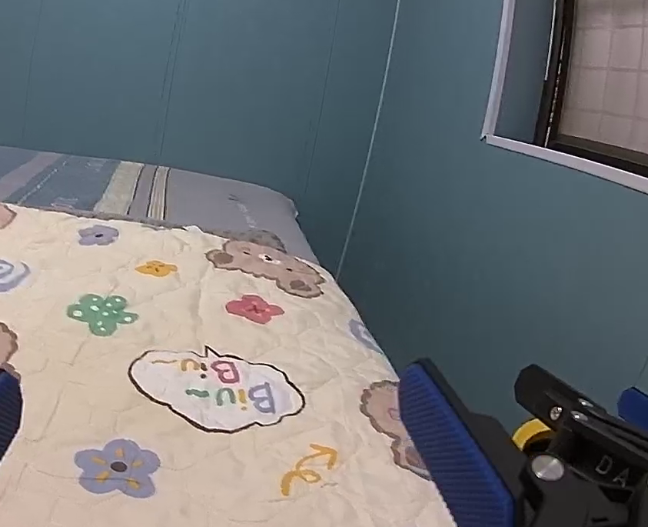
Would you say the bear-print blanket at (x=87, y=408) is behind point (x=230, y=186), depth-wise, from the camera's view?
no
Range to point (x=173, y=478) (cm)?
37.0
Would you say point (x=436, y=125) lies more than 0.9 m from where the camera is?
yes
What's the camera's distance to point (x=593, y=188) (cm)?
77.7
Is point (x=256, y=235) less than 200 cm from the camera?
yes
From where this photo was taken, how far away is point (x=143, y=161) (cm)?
173.8
